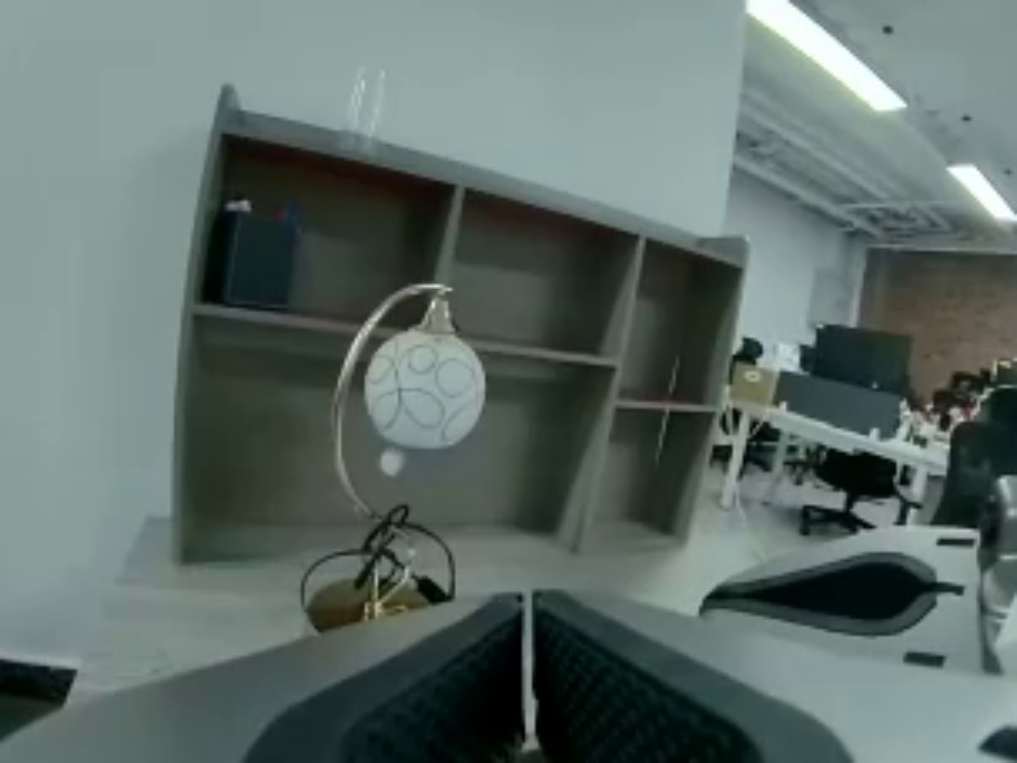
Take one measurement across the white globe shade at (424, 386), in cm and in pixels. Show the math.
True size ≈ 12.4 cm
Opposite edges: (424, 329), (424, 450)
Apparent size = 450 - 329 = 121 px
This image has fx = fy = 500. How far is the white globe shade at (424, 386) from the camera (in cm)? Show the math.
Distance from the camera = focal length × true size / apparent size = 500 × 12.4 / 121 = 51.2 cm
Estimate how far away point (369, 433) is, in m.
0.781
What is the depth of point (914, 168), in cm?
344.8
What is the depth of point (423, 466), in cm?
82.8
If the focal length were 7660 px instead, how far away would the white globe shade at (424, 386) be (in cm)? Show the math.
Distance from the camera = focal length × true size / apparent size = 7660 × 12.4 / 121 = 785.0 cm
